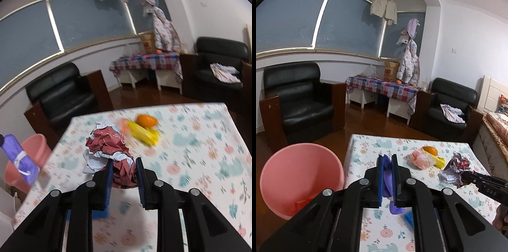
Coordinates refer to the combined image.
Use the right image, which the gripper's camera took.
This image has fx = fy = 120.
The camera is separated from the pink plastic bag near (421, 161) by 12.4 inches.
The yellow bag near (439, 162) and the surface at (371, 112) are 67.7 inches apart.
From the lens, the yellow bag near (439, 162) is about 13.0 inches away.
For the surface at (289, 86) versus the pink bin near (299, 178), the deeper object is the surface at (289, 86).
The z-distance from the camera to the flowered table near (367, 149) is 14.6 inches.
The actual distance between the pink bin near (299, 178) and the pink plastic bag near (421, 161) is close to 15.0 inches.
